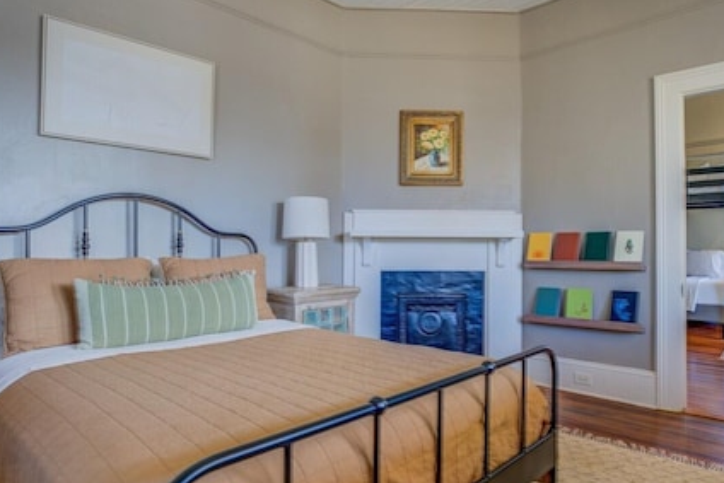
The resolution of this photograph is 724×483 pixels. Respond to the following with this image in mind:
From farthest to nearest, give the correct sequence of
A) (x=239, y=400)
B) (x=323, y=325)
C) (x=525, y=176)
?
(x=525, y=176)
(x=323, y=325)
(x=239, y=400)

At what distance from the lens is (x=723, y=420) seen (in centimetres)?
302

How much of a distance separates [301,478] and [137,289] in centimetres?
153

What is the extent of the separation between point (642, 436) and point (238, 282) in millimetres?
2508

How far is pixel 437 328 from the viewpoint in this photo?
13.2 ft

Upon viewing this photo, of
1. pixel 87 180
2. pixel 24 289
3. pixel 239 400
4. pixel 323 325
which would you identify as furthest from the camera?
pixel 323 325

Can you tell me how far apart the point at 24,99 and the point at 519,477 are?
2883 millimetres

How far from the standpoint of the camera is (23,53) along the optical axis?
2.62m

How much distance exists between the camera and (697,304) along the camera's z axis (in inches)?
253

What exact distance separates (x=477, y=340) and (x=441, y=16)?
8.91ft

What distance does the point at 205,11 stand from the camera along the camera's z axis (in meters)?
3.38

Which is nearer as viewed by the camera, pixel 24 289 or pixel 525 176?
pixel 24 289

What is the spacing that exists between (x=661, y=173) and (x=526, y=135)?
3.64 feet

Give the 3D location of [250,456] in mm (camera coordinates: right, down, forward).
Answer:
(-210, 409, 917)

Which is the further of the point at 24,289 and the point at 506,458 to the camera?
the point at 24,289

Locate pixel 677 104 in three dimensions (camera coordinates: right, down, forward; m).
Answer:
(2.19, -0.94, 3.39)

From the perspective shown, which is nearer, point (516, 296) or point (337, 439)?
point (337, 439)

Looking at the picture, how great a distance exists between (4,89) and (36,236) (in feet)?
2.37

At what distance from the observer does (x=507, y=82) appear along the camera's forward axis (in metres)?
4.20

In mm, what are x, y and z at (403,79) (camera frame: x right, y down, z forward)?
(359, -1329, 4176)

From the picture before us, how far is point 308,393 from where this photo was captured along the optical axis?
147cm

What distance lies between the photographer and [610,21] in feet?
12.2

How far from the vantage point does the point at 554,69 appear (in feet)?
13.1
